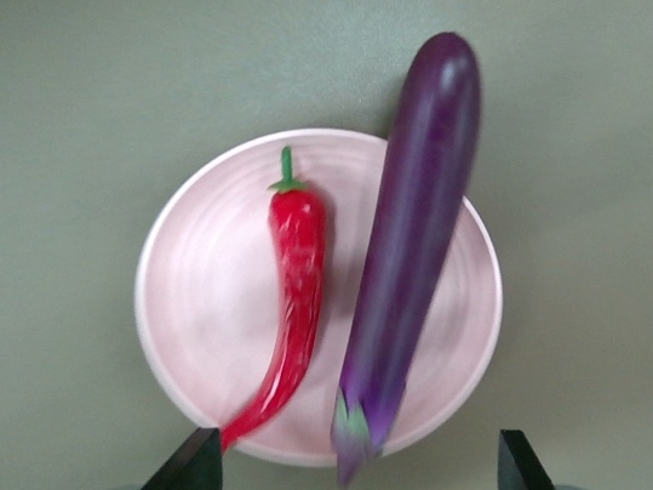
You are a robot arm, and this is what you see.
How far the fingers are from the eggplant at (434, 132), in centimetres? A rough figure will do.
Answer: 13 cm
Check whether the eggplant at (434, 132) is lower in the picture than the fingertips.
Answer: no
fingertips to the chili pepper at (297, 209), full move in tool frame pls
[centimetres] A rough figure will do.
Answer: 4 cm left / 8 cm up / 8 cm forward
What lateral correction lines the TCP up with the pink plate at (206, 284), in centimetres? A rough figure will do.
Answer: 10 cm left
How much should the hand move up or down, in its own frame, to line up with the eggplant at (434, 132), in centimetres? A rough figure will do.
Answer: 11 cm up
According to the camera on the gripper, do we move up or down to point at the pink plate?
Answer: up
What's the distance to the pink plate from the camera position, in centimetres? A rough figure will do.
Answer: 27 cm
